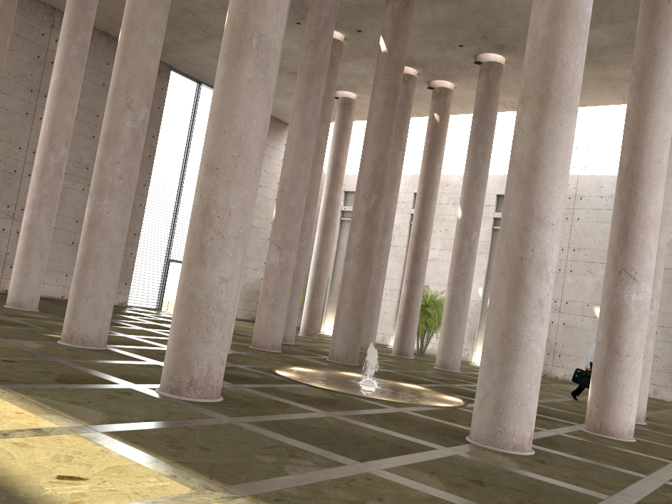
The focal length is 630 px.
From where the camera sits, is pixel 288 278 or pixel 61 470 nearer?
pixel 61 470

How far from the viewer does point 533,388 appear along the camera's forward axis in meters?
8.11

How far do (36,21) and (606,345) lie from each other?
70.9 ft

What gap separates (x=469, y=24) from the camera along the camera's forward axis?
63.2 ft

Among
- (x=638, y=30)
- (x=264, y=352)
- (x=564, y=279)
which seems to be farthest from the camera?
(x=564, y=279)

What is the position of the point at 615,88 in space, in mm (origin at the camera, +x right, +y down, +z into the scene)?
(9722, -5704, 22157)

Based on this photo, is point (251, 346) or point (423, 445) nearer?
point (423, 445)

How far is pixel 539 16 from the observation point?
8.65 m

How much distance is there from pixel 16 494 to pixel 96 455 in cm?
108

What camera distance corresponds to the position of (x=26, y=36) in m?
22.3

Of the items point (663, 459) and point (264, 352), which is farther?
point (264, 352)

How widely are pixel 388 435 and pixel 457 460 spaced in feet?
3.44

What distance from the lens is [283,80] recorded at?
26.8 m

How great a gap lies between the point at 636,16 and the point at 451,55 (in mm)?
6066

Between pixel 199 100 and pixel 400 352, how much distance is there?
14658 mm

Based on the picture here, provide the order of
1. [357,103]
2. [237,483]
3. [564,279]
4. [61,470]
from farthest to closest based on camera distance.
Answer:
[357,103]
[564,279]
[237,483]
[61,470]

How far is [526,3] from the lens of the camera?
57.4ft

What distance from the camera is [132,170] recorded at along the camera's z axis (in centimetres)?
1171

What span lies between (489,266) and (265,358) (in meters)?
15.3

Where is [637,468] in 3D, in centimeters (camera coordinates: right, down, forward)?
(397, 285, 833)

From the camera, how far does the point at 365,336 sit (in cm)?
2251

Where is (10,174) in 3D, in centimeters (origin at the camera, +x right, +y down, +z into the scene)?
(-1150, -274, 2223)

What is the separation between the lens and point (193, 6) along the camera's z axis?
2103cm
